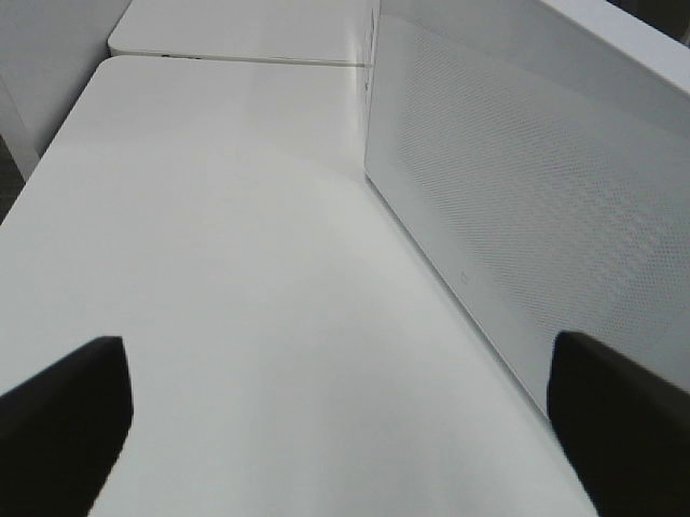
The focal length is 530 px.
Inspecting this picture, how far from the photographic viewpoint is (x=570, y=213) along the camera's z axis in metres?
0.291

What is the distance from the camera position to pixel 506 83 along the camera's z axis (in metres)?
0.309

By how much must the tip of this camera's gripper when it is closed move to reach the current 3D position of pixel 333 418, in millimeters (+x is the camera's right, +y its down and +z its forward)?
(-6, 94, 244)

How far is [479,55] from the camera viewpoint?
0.324 meters

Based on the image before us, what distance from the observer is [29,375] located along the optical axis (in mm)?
382

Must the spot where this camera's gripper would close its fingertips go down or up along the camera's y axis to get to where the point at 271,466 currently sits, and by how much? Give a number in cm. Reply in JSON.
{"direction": "down", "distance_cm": 11.7}

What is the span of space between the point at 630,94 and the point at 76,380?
241mm

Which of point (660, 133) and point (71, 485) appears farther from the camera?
point (660, 133)

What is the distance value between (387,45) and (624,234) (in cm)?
24.1

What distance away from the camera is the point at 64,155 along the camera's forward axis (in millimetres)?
551

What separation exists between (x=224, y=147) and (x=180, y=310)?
0.683 feet

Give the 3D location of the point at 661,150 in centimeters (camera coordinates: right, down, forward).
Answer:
(13.7, -3.7, 23.1)

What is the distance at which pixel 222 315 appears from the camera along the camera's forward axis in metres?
0.421

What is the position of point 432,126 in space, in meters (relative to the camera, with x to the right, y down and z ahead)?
(0.066, -0.080, 0.393)

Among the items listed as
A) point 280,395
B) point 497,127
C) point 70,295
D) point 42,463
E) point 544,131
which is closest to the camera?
point 42,463

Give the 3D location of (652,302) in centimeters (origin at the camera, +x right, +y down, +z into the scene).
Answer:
(14.9, 3.2, 25.8)

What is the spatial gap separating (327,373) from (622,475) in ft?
0.999

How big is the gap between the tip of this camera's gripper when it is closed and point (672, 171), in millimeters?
187

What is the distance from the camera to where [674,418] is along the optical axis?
8.3 cm

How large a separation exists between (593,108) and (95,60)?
0.624 meters

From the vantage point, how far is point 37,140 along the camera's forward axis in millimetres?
561

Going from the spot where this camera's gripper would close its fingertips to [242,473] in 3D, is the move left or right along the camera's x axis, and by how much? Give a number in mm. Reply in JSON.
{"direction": "left", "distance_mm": 64}

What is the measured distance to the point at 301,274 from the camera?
449 mm

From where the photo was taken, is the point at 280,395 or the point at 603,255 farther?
the point at 280,395

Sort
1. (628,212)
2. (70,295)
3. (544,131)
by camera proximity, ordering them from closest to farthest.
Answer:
(628,212) → (544,131) → (70,295)

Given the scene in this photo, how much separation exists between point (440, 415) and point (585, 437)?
0.274 metres
